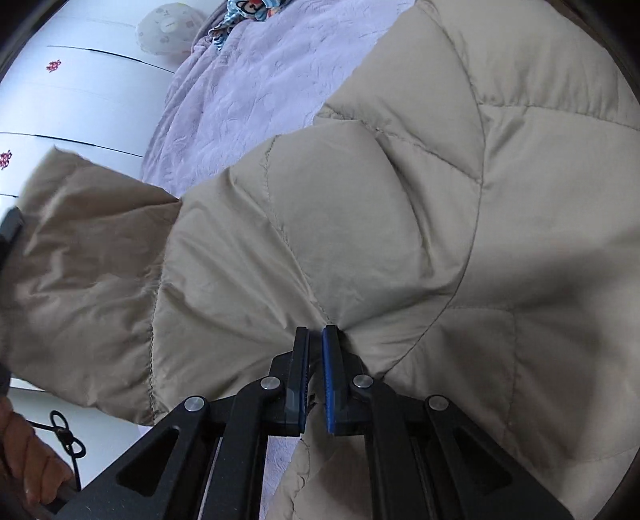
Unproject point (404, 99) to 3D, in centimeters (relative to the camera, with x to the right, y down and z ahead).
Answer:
(3.5, -6.8, 7.4)

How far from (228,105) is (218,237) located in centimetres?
23.4

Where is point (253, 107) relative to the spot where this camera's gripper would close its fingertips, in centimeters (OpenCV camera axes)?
(-6.1, -20.1, 7.1)

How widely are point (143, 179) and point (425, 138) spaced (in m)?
0.677

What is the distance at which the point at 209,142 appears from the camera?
0.260 meters

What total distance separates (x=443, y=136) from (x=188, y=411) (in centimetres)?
12.3

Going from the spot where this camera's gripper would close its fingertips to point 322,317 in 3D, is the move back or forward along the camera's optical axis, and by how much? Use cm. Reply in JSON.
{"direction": "back", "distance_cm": 2.3}

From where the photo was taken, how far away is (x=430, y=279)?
0.070 m

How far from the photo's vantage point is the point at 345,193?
0.091 m

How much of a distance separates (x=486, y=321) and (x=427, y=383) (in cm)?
3.1

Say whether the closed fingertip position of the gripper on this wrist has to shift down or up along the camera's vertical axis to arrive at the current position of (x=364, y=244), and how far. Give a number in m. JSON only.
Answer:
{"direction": "up", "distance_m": 0.047}

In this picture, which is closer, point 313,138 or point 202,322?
point 313,138

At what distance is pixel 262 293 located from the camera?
11.6cm

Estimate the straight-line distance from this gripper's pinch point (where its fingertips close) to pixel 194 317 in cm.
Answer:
7.3

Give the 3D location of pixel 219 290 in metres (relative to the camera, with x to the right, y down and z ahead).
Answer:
(-0.052, 0.010, 0.128)

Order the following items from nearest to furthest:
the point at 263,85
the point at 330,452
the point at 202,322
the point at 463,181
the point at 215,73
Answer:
the point at 463,181 → the point at 330,452 → the point at 202,322 → the point at 263,85 → the point at 215,73

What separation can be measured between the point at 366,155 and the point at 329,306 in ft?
0.205

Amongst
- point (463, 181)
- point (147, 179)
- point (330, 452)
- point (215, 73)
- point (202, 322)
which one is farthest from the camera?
point (147, 179)

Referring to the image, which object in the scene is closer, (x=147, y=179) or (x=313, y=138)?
(x=313, y=138)

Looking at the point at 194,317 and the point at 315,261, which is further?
the point at 194,317

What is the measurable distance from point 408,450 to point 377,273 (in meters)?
0.058

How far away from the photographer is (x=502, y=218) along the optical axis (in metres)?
0.053

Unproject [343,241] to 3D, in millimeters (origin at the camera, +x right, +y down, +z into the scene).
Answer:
(11, -12, 94)

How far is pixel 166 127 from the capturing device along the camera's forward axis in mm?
458

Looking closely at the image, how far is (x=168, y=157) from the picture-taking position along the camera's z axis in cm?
32.8

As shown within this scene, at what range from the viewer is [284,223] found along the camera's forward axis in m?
0.110

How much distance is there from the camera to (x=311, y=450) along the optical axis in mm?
100
